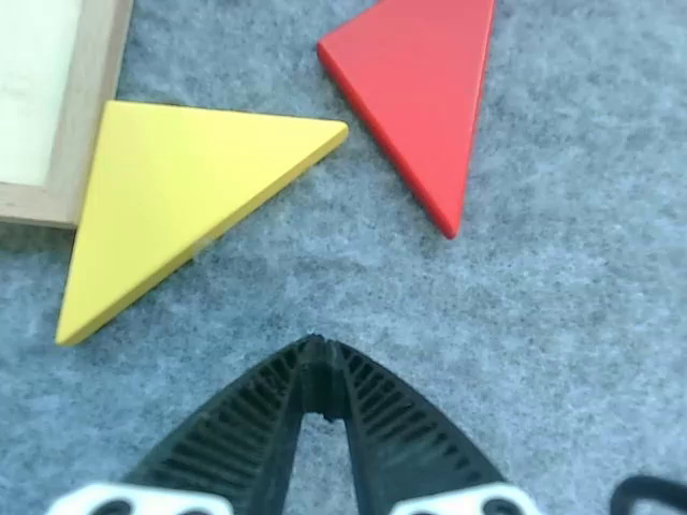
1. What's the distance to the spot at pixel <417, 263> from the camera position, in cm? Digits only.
13.7
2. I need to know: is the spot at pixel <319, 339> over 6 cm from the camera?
Yes.
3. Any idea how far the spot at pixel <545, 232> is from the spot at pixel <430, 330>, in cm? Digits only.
4.3
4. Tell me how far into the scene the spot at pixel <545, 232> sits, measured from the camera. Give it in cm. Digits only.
13.8
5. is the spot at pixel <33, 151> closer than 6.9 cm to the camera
No.
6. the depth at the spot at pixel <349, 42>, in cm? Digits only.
13.6
